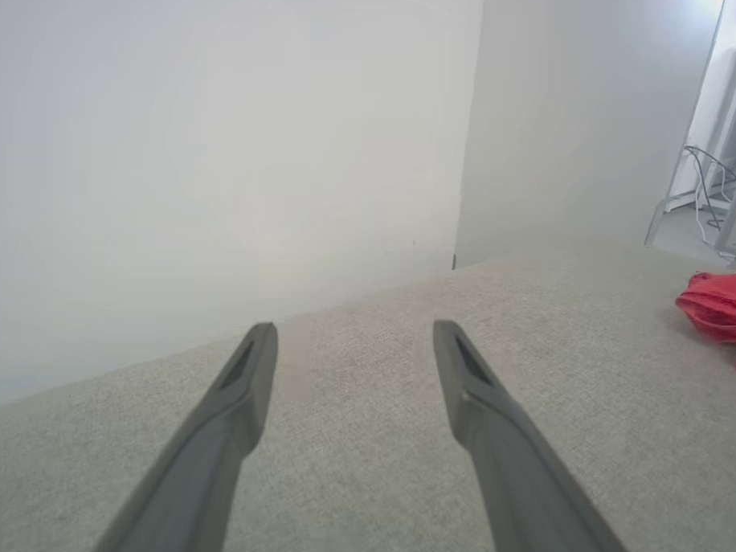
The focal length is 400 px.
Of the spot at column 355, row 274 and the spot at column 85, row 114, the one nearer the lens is the spot at column 85, row 114.
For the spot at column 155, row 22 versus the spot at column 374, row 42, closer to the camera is the spot at column 155, row 22.
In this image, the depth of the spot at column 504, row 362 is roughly 28.0cm.
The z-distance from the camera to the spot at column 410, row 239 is 65.1cm.
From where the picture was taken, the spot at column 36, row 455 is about 22.2cm away.
